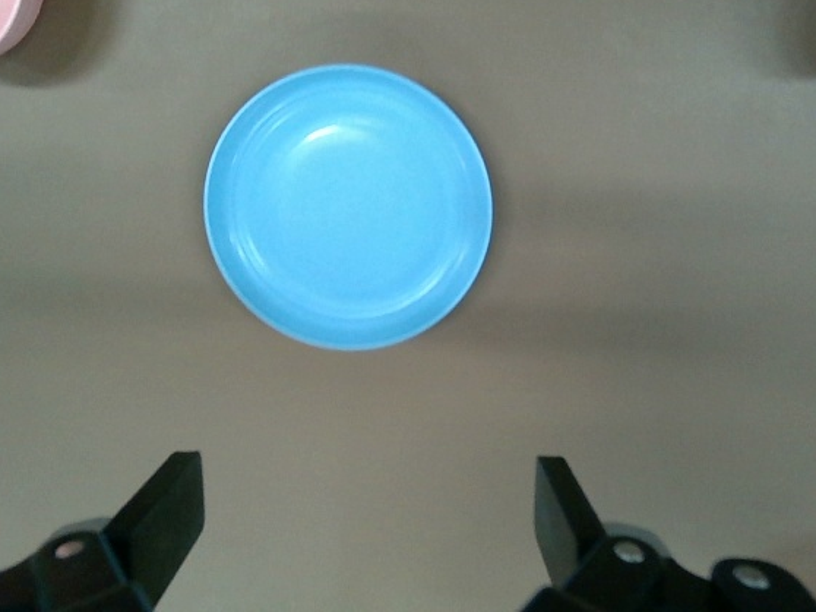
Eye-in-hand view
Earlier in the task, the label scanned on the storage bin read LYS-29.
Operator: What's the offset between my fingertips and the blue plate seen at (x=347, y=207), per axis of my own frame, in metres? Roughly is fine. Answer in a sentence.
Robot: You'd move 0.03 m to the left, 0.07 m up and 0.26 m forward.
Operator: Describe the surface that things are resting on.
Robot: It is a plain, smooth, greyish-beige surface with soft shadows across it.
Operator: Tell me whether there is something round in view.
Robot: Yes, there is.
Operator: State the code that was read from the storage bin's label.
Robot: LYS-29
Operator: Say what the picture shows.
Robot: A round blue plate sits on a plain greyish-beige surface, with two black gripper fingers at the bottom and part of a pink object in the top left corner.
